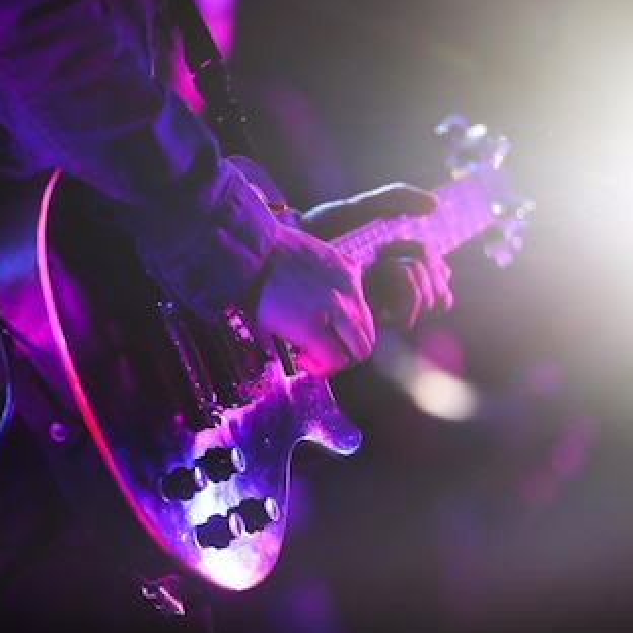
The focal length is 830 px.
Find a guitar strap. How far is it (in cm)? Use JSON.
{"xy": [209, 76], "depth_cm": 114.8}
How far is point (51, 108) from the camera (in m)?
0.65
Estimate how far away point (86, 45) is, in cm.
65.4
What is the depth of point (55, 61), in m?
0.64
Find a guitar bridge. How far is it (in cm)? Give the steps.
Pixel: (216, 362)
Edge pixels: (173, 303), (232, 406)
Size in pixels = sqrt((232 - 173)^2 + (406 - 303)^2) = 119 px
Real size: about 11.5 cm
Depth = focal length * real size / size in pixels = 830 * 11.5 / 119 = 80.2 cm
